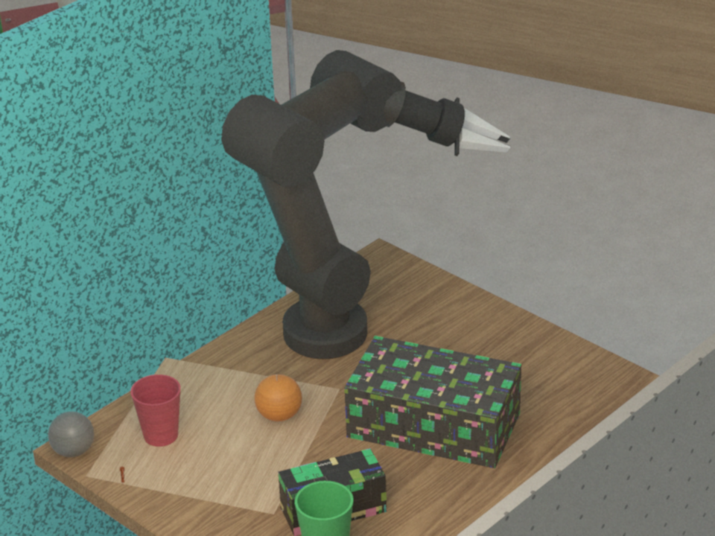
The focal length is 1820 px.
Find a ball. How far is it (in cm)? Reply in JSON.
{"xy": [71, 434], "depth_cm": 260.1}
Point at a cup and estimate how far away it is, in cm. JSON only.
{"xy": [157, 408], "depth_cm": 260.3}
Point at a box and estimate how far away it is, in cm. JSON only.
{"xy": [433, 401], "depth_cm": 257.6}
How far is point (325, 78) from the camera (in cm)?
289.0
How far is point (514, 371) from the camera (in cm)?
262.9
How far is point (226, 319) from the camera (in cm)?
328.6
